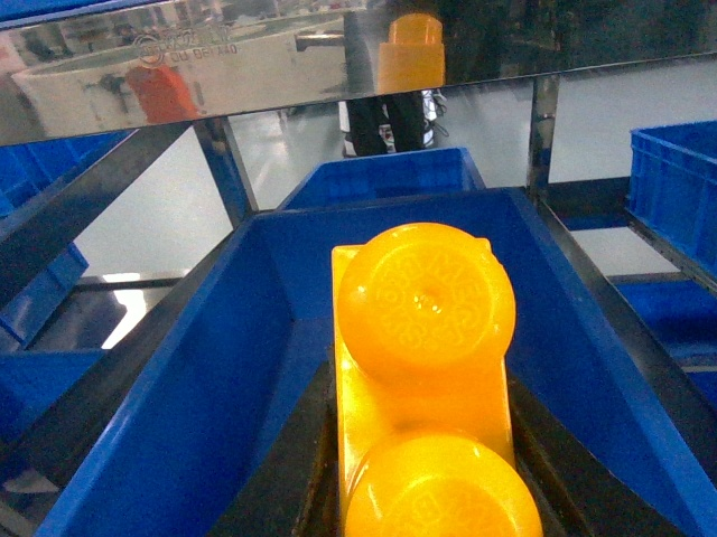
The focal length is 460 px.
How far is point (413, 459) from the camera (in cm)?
6.6
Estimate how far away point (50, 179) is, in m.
0.64
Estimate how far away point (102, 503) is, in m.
0.28
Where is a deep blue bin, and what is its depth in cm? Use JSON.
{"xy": [673, 184], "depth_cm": 76.6}
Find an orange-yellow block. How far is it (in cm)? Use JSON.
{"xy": [424, 302], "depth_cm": 6.7}
